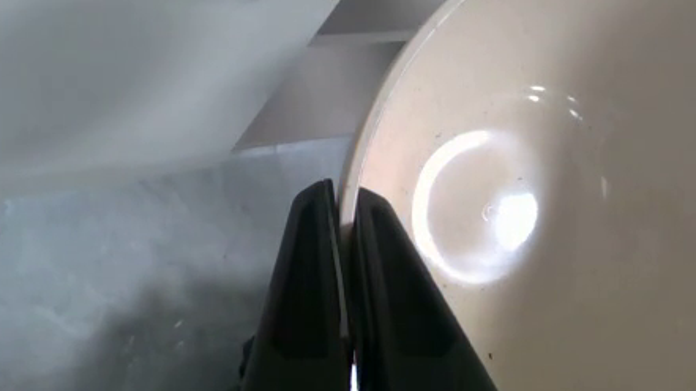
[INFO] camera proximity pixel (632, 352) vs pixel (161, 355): Pixel (632, 352).
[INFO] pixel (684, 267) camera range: 17 cm.
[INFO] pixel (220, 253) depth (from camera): 76 cm.
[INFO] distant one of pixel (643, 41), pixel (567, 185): Pixel (567, 185).
